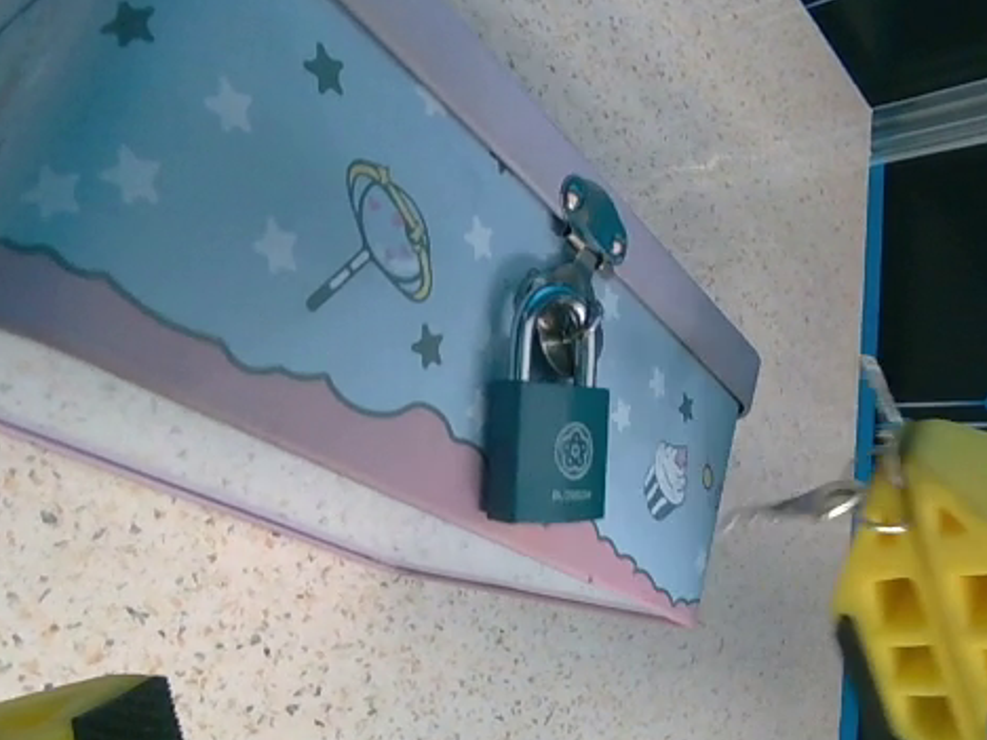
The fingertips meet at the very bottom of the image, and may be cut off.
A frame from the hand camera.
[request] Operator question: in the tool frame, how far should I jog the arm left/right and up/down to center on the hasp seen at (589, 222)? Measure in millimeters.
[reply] right by 2 mm, then up by 35 mm
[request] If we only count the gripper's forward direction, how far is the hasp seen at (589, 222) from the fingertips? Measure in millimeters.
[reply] 92 mm
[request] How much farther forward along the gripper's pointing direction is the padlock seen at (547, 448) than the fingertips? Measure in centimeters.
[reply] 5.5 cm
